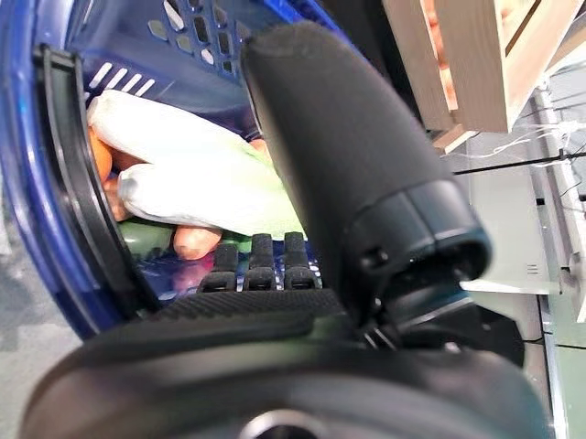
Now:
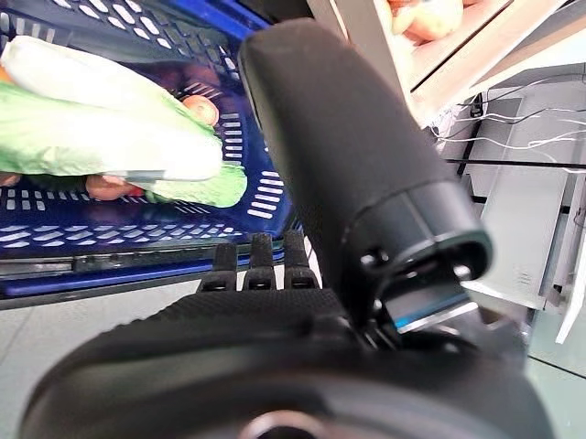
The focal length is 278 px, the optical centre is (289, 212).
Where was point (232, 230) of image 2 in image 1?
hidden
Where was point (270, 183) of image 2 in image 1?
hidden
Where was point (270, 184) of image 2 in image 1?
hidden
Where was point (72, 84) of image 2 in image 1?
[169, 136]
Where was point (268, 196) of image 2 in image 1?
hidden
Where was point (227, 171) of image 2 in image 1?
hidden
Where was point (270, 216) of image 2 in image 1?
hidden
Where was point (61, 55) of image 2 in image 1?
[152, 107]
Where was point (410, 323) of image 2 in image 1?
moved
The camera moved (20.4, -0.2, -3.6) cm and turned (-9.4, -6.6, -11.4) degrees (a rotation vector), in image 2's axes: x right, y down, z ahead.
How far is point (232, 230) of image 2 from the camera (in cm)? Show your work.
In image 1: hidden, so can't triangulate
Depth by eye: about 44.0 cm
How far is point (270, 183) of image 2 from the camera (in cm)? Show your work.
In image 1: hidden, so can't triangulate
Depth by eye: about 47.9 cm
